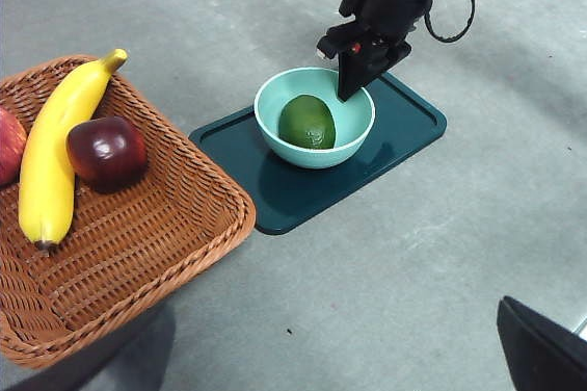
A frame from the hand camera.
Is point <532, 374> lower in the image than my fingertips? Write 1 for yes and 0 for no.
1

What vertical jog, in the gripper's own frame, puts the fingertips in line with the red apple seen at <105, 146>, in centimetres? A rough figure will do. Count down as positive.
3

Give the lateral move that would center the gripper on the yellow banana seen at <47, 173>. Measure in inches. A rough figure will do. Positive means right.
-10

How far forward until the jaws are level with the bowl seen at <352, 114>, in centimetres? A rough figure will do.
40

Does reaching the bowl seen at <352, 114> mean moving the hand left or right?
right

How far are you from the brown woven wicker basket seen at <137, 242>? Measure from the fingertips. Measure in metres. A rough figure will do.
0.34

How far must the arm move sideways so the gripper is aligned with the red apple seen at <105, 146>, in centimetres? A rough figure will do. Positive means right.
-20

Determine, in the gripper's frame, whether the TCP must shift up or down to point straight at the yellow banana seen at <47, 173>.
down

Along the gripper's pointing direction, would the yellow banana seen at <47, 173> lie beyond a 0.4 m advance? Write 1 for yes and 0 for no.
0

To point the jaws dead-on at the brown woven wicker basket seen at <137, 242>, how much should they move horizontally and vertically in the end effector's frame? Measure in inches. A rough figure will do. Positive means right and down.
-7, 4

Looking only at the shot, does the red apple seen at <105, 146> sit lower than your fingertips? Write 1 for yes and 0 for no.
0

